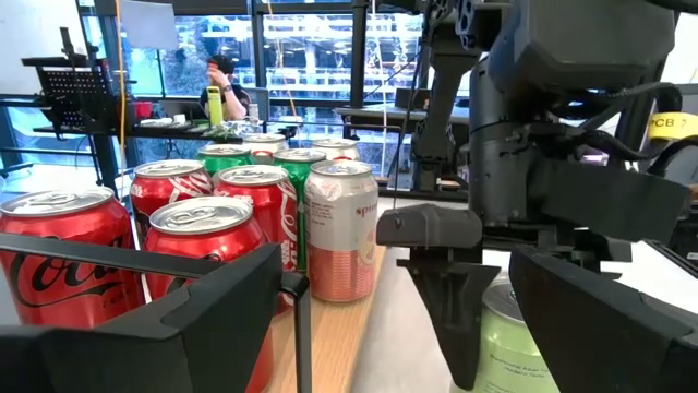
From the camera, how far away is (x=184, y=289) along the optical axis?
0.073 meters

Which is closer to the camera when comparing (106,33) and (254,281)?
(254,281)

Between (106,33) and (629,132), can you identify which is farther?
(106,33)

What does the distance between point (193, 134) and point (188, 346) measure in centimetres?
261.9

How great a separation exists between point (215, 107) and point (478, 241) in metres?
2.603

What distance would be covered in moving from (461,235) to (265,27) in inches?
133.82

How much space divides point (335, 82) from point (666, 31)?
10.310 feet

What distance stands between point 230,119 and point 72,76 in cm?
125.3

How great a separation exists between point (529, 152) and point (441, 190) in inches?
23.03

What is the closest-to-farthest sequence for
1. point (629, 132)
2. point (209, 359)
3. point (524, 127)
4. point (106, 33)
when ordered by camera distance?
point (209, 359), point (524, 127), point (629, 132), point (106, 33)

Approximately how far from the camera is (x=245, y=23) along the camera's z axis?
3124 mm

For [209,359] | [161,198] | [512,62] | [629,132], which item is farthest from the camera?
[629,132]

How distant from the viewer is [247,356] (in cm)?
8.4

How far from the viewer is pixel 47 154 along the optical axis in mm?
3236

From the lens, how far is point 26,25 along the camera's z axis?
292.5 centimetres

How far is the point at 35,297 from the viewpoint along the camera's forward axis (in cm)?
19.8

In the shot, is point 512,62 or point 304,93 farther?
point 304,93

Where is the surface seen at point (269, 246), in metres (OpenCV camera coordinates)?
(-0.023, 0.013, 0.101)

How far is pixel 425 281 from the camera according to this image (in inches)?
8.12

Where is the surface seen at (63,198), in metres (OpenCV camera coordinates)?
(-0.180, -0.001, 0.218)

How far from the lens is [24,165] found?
326.8 cm

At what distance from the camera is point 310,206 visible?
0.310m

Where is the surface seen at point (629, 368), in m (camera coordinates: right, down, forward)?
(0.051, 0.031, 0.064)
